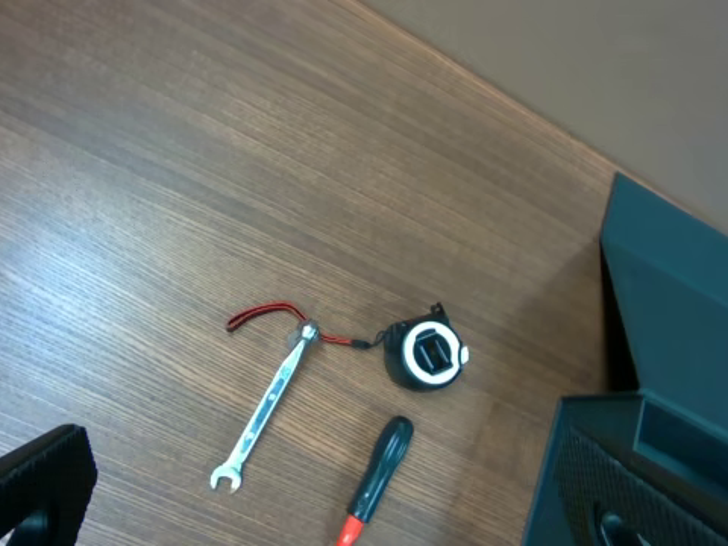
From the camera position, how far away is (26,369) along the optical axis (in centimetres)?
30.4

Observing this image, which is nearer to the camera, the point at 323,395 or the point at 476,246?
the point at 323,395

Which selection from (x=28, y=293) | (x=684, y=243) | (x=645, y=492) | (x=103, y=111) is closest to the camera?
(x=645, y=492)

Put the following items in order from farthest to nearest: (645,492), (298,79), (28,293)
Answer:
(298,79) > (28,293) > (645,492)

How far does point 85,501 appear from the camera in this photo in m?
0.09

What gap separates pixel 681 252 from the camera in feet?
1.68

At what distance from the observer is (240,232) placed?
1.231 ft

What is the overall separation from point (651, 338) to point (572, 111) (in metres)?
0.23

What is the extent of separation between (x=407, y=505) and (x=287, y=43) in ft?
1.30

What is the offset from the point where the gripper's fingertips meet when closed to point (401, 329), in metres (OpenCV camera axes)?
(0.034, 0.008, 0.270)

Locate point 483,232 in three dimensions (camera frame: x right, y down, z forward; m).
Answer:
(0.104, -0.036, 0.446)

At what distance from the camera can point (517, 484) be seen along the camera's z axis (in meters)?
0.39

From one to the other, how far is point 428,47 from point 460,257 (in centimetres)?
21.4

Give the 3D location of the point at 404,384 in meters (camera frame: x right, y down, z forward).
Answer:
(0.029, 0.084, 0.374)

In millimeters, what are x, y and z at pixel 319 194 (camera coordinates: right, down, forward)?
(-38, -64, 405)

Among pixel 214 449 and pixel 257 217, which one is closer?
pixel 214 449

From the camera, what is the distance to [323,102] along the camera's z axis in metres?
0.43

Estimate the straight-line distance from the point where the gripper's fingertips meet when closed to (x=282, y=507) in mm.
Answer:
274

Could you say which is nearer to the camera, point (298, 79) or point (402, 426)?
point (402, 426)

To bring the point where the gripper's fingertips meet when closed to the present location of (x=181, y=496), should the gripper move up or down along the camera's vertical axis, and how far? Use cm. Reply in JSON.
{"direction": "down", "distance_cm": 11.3}

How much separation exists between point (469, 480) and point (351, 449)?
9.7 centimetres

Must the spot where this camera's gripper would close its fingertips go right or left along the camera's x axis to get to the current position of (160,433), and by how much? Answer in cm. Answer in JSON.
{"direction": "left", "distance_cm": 12.9}

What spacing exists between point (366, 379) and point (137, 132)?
0.856 ft

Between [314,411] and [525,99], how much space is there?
1.198 ft

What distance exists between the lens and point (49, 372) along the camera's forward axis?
0.31 metres

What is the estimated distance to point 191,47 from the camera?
405mm

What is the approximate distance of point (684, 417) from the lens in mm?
359
